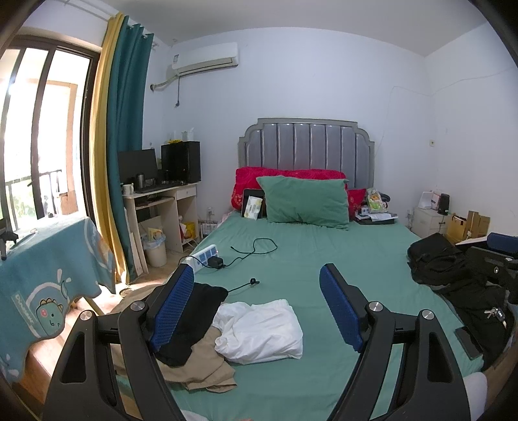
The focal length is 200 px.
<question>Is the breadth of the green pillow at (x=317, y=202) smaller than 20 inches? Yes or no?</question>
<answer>yes</answer>
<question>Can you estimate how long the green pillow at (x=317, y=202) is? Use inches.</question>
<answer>approximately 24.5 inches</answer>
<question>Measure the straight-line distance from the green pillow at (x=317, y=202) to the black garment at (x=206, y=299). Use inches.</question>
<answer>approximately 42.8 inches</answer>
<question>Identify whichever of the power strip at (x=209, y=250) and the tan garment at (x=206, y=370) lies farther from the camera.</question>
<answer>the power strip</answer>
